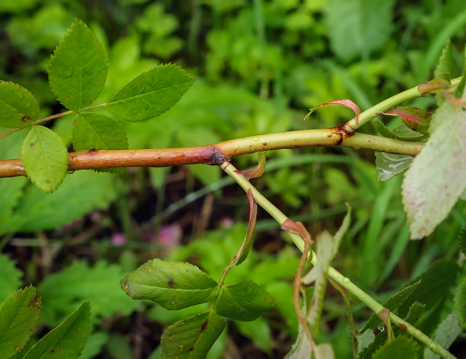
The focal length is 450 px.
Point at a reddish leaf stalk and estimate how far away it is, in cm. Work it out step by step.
Pixel: (298, 286)
Endpoints: (290, 219), (314, 353)
Size in the image = √((314 - 290)² + (353 - 219)²) = 136 px
Physical size ≈ 4.6 cm
Depth = focal length · physical size / size in the image = 450 · 4.6 / 136 = 15.2 cm
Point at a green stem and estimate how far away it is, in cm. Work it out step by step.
Pixel: (387, 106)
Endpoints: (344, 125), (460, 77)
Size in the image = √((460 - 344)² + (125 - 77)²) = 126 px
Physical size ≈ 4.6 cm
Depth = focal length · physical size / size in the image = 450 · 4.6 / 126 = 16.4 cm
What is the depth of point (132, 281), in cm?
16.9
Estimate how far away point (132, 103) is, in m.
0.185
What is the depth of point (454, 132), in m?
0.145
